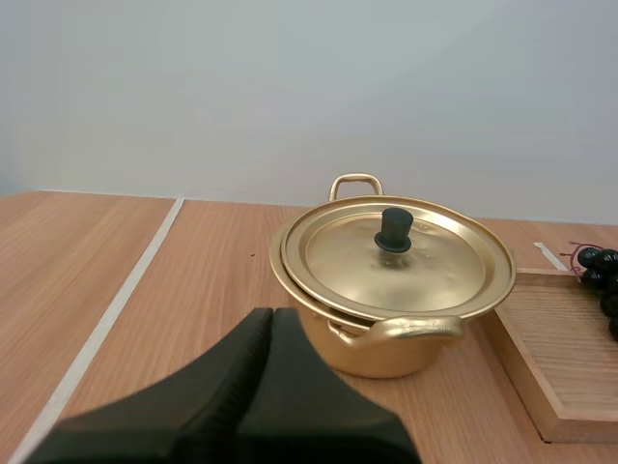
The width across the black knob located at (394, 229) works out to 2.0 cm.
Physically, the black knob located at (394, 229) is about 3.4 cm in length.
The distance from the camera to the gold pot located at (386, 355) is 24.1 cm.
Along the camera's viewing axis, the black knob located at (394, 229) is 26.7 cm out.
